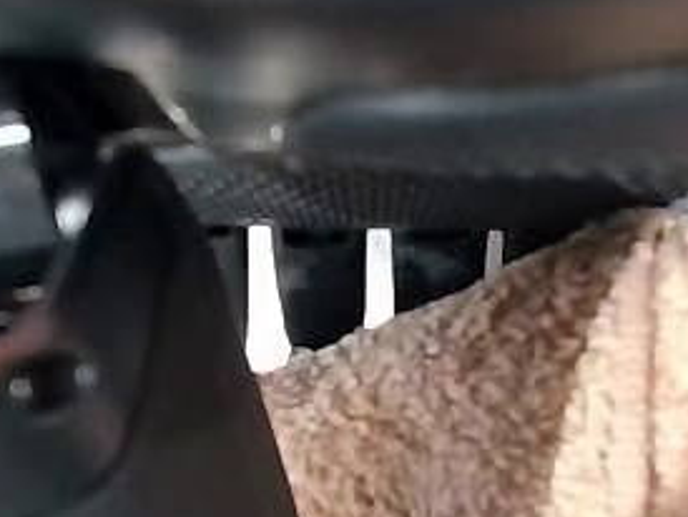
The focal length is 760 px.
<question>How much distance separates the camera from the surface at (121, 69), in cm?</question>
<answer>6.0</answer>
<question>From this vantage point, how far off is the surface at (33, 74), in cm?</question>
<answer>6.1</answer>
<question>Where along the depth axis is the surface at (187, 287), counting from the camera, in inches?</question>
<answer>2.7</answer>
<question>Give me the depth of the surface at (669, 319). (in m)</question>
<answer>0.094</answer>
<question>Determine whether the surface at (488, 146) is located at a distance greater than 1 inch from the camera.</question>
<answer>Yes.</answer>
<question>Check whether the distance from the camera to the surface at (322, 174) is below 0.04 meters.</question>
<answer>No.</answer>
